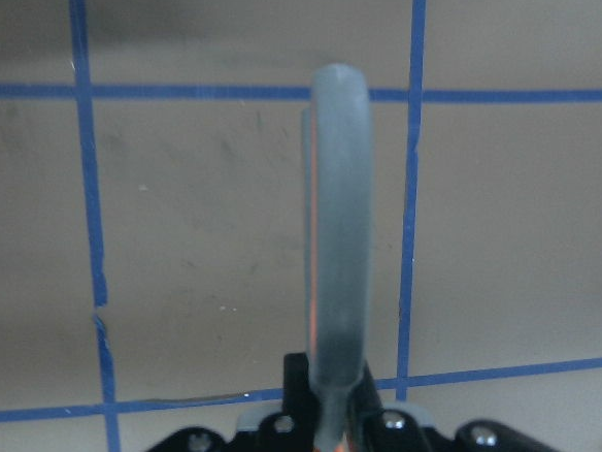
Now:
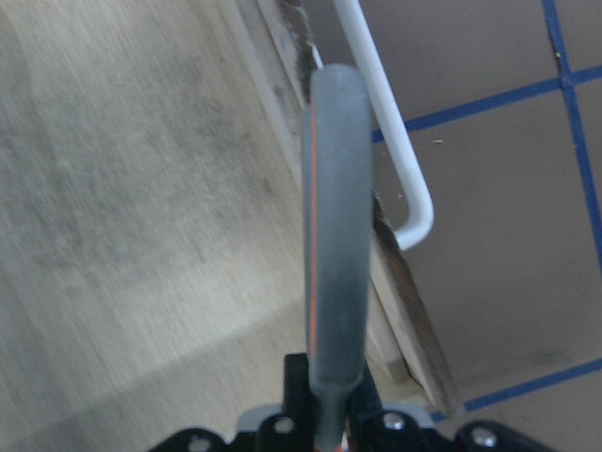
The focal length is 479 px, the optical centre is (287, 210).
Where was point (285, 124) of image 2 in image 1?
out of view
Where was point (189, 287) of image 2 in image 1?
out of view
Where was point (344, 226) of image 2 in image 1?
moved
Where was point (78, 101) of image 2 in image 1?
out of view
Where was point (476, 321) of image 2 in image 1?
out of view
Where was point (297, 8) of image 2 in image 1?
out of view
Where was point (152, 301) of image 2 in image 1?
out of view
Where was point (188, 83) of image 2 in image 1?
out of view
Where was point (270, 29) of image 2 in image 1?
out of view
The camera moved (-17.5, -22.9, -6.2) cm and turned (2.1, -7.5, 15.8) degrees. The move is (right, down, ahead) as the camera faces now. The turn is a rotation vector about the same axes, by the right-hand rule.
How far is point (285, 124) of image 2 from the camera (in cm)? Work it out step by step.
Same point in image 1: out of view, so can't triangulate
Depth by eye ≈ 23.4 cm
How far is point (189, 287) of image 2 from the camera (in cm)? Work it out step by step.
Same point in image 1: out of view, so can't triangulate
Depth by eye ≈ 26.3 cm
